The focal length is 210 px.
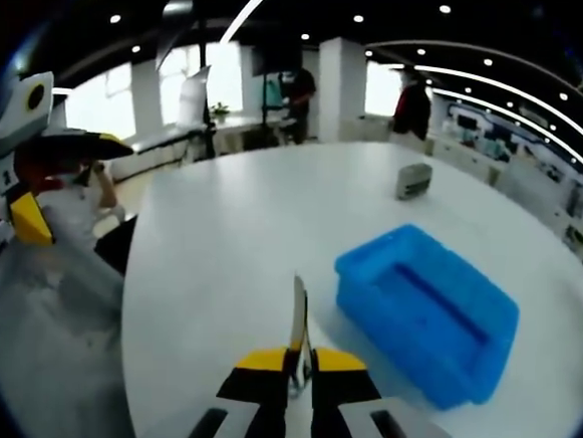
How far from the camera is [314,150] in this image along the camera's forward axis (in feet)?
2.47

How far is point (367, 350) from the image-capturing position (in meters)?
0.15

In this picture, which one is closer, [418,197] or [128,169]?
[418,197]

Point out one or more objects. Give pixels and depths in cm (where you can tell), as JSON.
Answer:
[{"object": "blue container", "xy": [427, 309], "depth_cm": 17.3}, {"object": "tweezers", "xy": [299, 313]}]

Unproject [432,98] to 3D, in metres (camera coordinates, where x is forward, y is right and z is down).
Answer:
(4.217, 3.790, -3.457)

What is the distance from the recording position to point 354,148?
0.81 m

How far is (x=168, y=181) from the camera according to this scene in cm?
53.1

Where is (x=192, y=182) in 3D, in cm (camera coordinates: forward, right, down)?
(50.4, -25.5, -9.9)

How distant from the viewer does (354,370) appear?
2.73 inches

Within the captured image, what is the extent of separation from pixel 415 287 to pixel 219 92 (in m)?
4.17

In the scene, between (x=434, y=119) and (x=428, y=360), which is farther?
(x=434, y=119)

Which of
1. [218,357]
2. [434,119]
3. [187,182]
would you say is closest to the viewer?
[218,357]

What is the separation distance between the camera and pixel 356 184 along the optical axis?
463 mm

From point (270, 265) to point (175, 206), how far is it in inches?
10.61

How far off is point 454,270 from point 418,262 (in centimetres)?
4.5

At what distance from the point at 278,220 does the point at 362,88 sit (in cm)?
427.1

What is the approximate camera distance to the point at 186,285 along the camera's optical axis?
0.702 feet

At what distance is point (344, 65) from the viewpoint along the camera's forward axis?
9.868 ft
